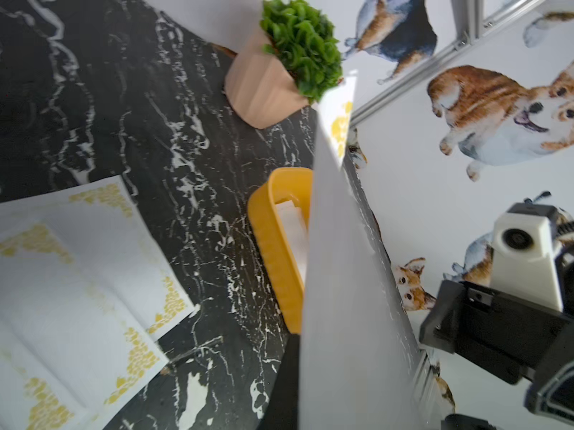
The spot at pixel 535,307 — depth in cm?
18.5 centimetres
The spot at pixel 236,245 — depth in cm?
32.4 centimetres
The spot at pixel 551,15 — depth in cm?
51.7 centimetres
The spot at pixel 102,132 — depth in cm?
25.2 centimetres
